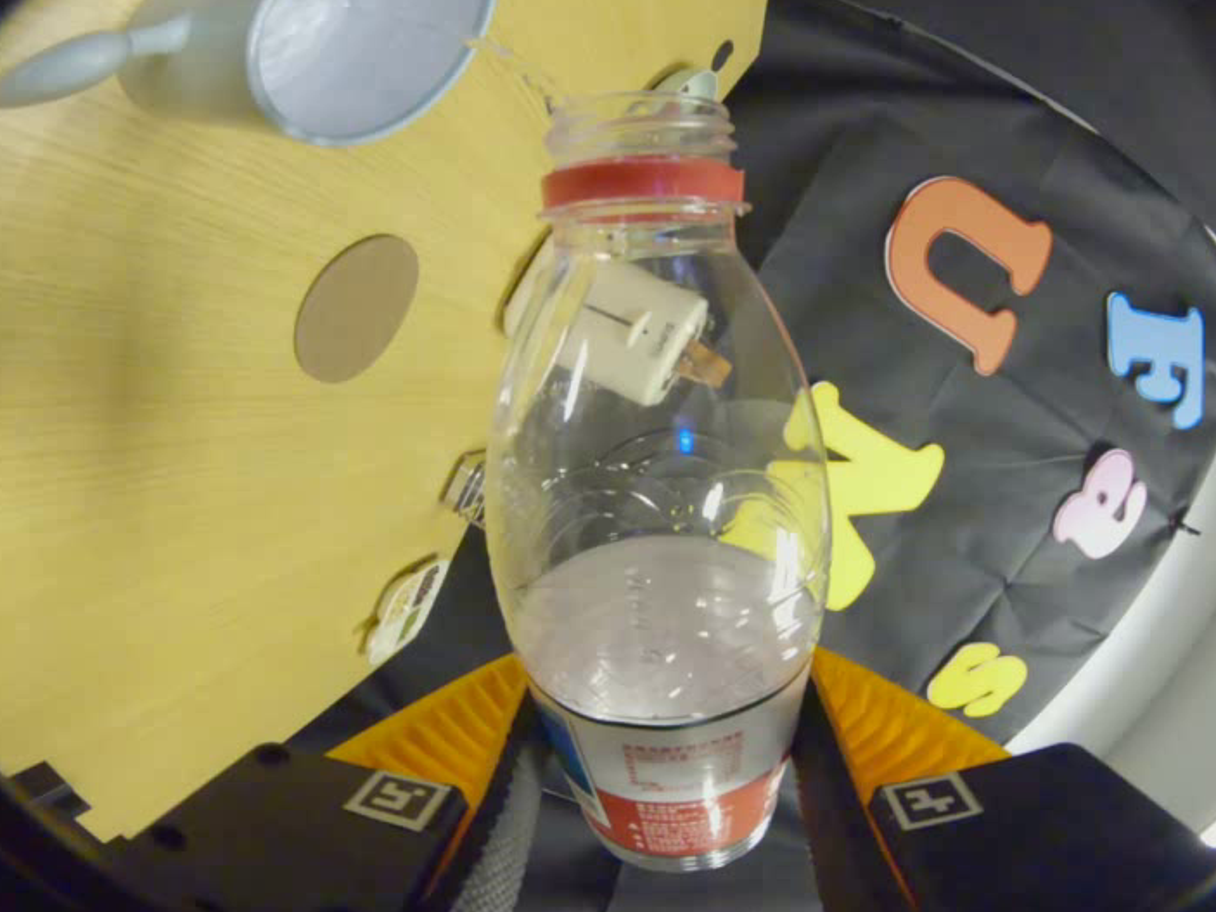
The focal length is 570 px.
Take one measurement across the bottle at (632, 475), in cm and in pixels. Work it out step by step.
Real size ≈ 6.0 cm
Edges: (484, 484), (826, 464)
Size in the image = √((826 - 484)² + (484 - 464)²) = 343 px
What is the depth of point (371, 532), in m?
0.521
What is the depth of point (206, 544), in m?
0.278
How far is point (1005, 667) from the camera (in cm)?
101.9
